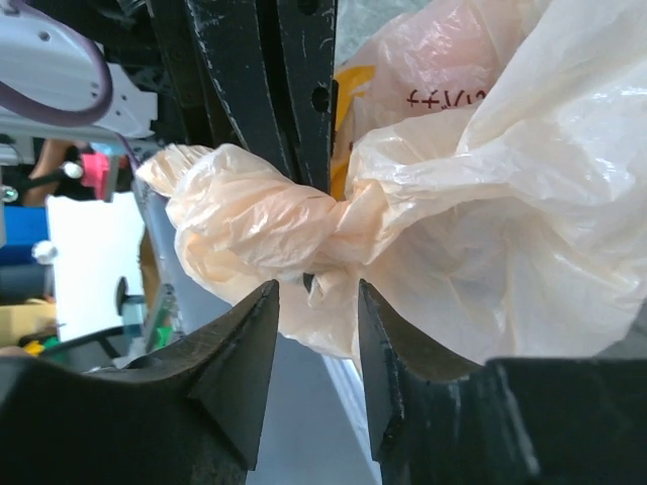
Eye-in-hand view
The camera is separated from the twisted roll at (252, 218) by 14.0cm.
A straight line from point (325, 56) to point (625, 462) would be 14.5cm long.
Of the bag at (505, 232) and point (210, 346), the more remote from the camera is the bag at (505, 232).
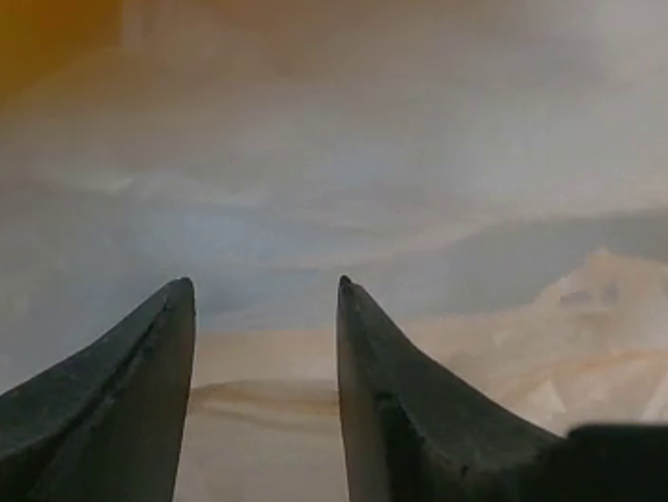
The camera is separated from point (623, 436) by 3.5cm.
A straight line from point (25, 410) to point (97, 382) would be 1.1cm long.
Of point (97, 382) and point (597, 493), the more remote from the camera is point (97, 382).
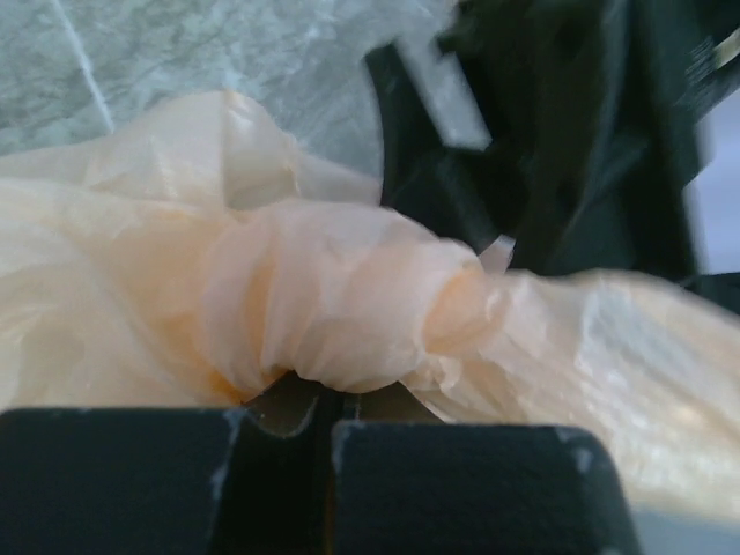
The camera is separated from point (456, 205) by 19.3cm.
A straight line from point (401, 361) to point (414, 26) would be 32.5cm long.
Of point (414, 26) and point (397, 444), the more remote from the camera is point (414, 26).
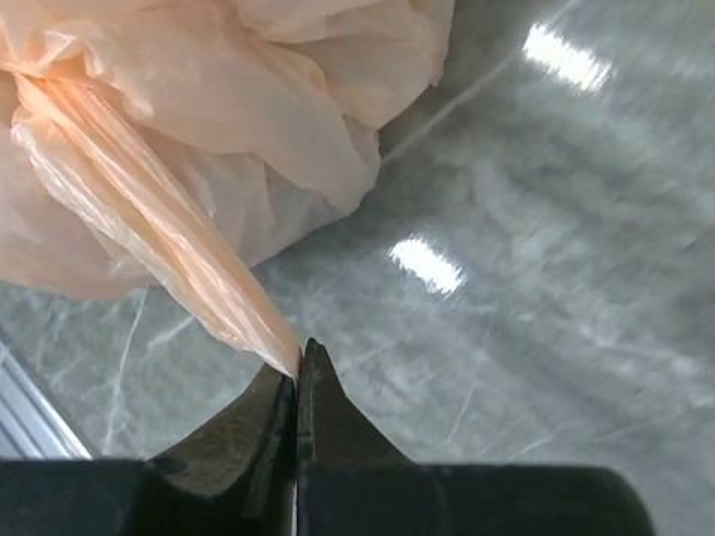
The camera is separated from point (408, 301) by 27.6cm.
A straight line from the handle at (134, 190) to point (408, 301) would be 16.0cm long.
Of point (603, 402) and the handle at (134, 190), the more remote from the camera is point (603, 402).
